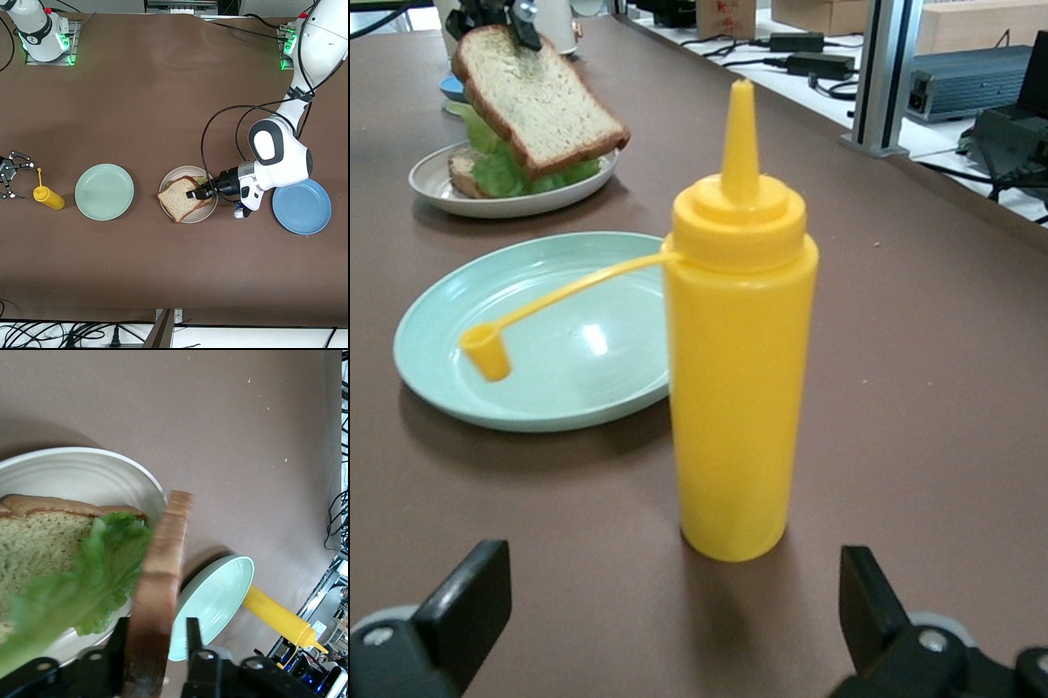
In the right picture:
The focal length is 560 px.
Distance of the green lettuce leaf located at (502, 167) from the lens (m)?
0.506 m
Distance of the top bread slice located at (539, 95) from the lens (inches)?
19.5 in
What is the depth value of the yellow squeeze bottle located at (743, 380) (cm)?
16.6 cm
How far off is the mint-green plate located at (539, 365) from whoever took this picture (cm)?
33.0 cm
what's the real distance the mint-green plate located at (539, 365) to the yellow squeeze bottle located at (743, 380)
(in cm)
19.8 cm
